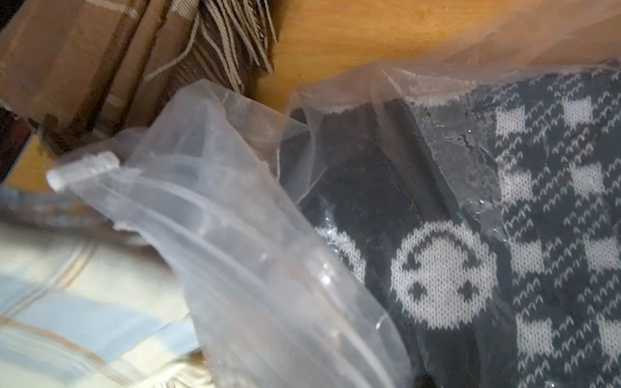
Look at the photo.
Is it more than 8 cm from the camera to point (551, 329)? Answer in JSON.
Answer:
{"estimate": true}
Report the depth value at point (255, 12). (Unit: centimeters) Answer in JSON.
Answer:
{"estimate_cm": 41.5}
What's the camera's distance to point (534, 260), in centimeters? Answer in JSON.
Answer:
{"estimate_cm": 19.0}
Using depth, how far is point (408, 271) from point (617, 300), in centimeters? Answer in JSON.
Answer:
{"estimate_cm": 10.8}
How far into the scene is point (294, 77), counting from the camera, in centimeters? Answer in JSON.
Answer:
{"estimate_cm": 40.9}
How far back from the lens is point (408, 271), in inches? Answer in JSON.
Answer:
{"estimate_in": 8.2}
